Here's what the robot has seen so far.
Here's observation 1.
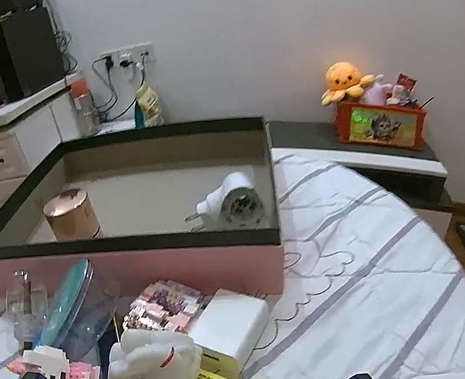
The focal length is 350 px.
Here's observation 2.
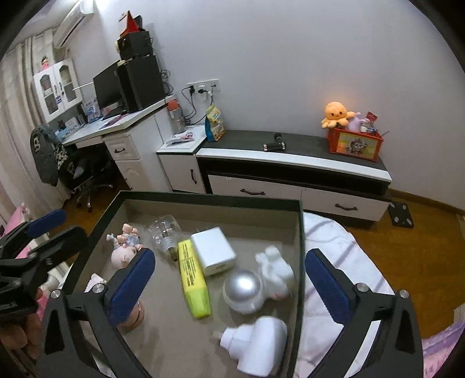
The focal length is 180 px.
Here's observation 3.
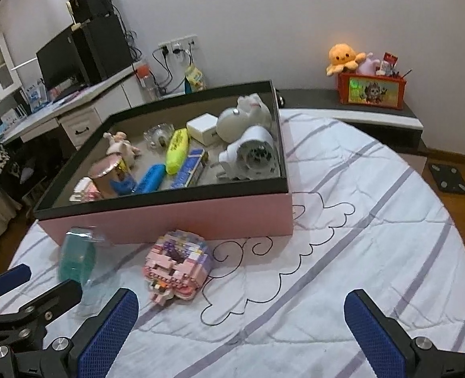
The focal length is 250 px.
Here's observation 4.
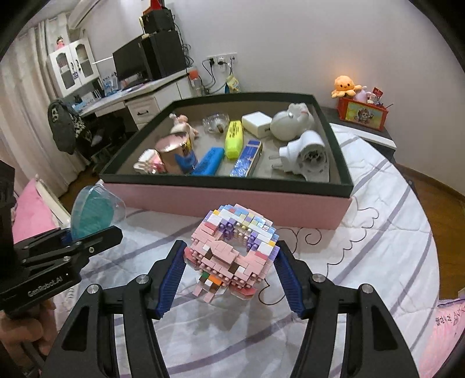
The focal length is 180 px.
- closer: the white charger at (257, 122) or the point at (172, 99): white charger at (257, 122)
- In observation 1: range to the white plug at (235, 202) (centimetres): 29.6
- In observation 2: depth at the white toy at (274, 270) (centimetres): 14.5
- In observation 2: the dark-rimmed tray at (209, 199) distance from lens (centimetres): 23.2
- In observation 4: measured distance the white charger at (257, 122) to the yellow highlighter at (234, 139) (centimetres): 5.2
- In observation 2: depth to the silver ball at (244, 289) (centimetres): 15.1
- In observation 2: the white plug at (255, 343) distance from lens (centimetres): 10.3
